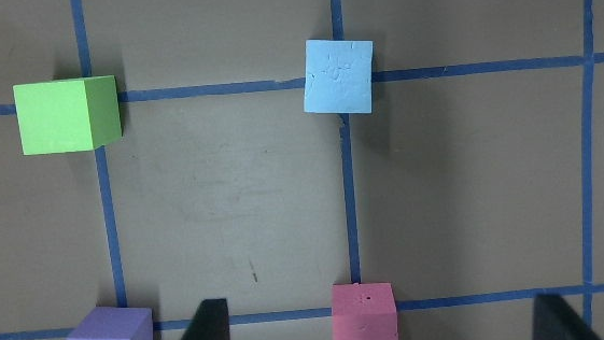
For this image, determine the depth of the dark pink foam cube seen at <363, 308>. [cm] A rough figure will do.

47 cm.

Point the gripper at the dark pink foam cube seen at <363, 308>: going by the camera picture, up or down?

Down.

